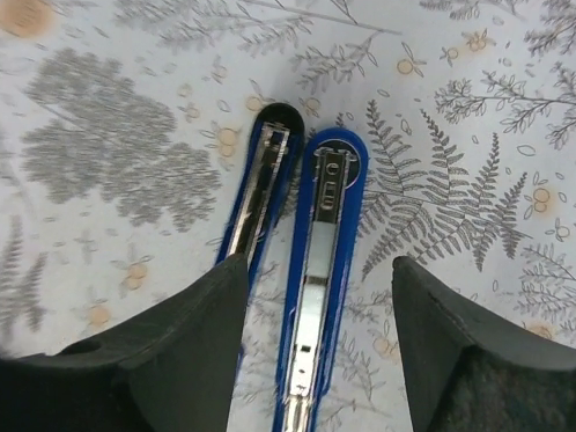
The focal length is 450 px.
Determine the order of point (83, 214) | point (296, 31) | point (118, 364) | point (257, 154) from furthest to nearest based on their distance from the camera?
point (83, 214), point (296, 31), point (257, 154), point (118, 364)

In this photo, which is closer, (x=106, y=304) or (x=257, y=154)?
(x=257, y=154)

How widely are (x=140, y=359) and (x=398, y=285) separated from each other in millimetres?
87

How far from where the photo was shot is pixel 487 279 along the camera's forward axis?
0.827 feet

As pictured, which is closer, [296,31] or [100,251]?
[296,31]

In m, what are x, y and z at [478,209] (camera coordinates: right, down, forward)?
(0.108, -0.004, 0.250)

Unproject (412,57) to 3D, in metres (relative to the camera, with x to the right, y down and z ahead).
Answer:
(0.070, -0.089, 0.249)

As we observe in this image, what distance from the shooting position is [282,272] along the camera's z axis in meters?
0.27

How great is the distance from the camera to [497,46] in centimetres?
24.3

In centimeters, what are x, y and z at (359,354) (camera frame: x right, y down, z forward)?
(4.2, 8.1, 26.4)

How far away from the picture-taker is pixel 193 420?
9.3 centimetres

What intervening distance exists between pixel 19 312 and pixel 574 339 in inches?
12.88

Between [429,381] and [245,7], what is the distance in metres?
0.23

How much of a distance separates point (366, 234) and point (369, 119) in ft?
0.21

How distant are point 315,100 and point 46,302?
0.662 feet

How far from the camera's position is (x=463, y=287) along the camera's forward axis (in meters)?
0.25

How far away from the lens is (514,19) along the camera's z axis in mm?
241

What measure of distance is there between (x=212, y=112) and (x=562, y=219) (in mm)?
209

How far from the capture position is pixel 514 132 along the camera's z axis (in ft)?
0.80

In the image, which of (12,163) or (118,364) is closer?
(118,364)

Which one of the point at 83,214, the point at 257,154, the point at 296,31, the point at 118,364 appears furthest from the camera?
the point at 83,214

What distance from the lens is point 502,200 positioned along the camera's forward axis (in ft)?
0.81

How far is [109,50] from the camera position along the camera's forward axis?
0.27m
